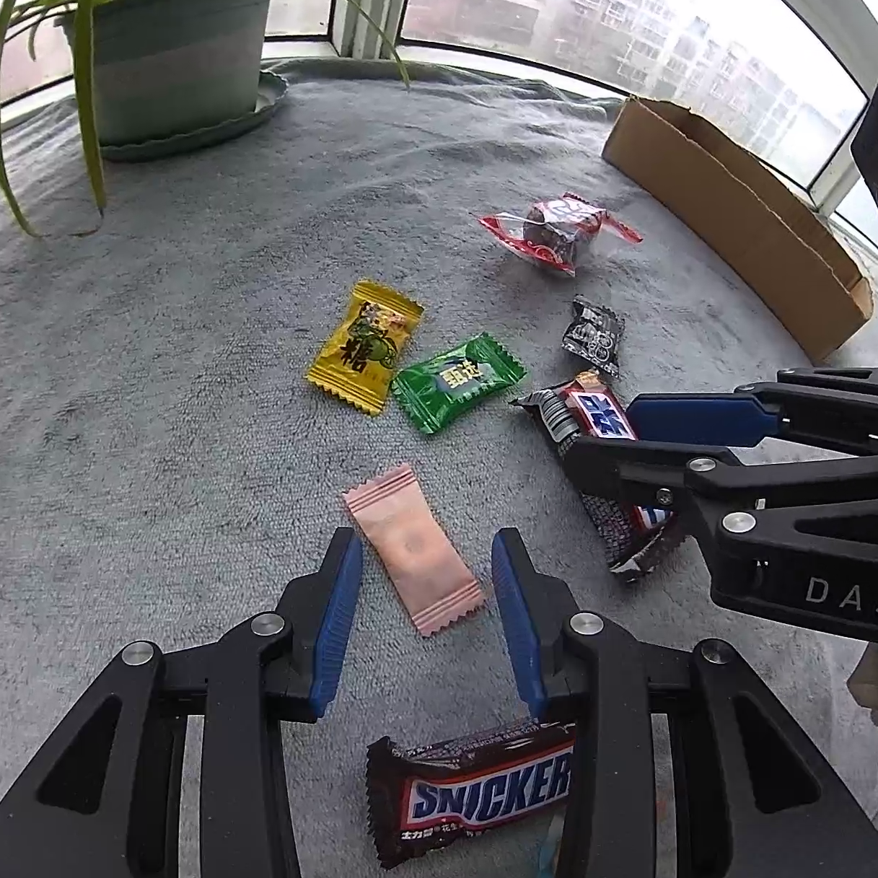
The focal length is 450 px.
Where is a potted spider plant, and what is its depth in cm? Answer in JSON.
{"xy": [173, 97], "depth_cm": 17.0}
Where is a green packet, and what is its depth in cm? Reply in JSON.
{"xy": [441, 387], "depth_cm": 15.0}
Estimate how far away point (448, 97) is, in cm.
29.9
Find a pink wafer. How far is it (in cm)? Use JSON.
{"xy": [437, 589], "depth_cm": 12.1}
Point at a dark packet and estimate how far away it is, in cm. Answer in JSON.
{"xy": [433, 794], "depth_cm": 8.1}
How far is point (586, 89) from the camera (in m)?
0.377
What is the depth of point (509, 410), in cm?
15.7
